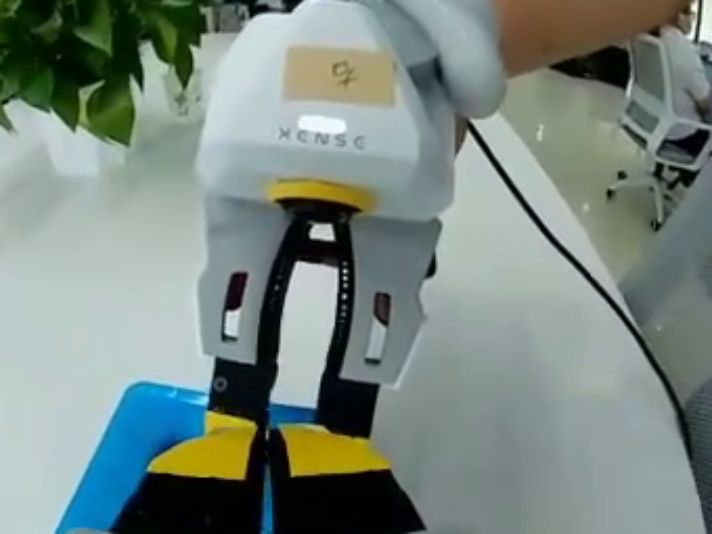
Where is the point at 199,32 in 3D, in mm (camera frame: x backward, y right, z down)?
(-449, -176, -279)

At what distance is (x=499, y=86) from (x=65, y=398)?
30.6 centimetres

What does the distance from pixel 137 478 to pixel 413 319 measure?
17.3cm

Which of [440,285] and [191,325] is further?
[440,285]

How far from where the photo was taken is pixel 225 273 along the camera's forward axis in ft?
0.52

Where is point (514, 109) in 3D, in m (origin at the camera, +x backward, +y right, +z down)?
(-3.432, 1.388, -1.272)

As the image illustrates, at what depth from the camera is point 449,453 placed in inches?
9.84

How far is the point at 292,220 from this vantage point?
0.16 m

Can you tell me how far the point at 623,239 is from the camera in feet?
6.51

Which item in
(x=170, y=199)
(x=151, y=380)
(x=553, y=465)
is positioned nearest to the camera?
(x=553, y=465)

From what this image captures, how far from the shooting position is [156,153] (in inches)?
21.93

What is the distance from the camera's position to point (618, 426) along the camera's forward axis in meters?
0.26

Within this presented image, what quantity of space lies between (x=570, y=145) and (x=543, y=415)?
3.15 metres

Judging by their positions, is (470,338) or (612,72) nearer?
(470,338)

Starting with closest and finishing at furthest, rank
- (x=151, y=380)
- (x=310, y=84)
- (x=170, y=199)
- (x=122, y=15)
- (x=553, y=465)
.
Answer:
1. (x=310, y=84)
2. (x=553, y=465)
3. (x=151, y=380)
4. (x=122, y=15)
5. (x=170, y=199)

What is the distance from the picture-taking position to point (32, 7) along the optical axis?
0.33 m

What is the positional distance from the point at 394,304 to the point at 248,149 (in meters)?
0.09

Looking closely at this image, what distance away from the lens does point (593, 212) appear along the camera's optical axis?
2.18 meters

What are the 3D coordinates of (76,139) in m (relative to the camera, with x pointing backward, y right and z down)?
(-0.465, -0.351, -0.161)

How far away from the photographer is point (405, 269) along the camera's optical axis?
160 mm

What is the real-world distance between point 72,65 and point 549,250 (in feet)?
1.75

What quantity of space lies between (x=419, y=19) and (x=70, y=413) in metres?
0.30
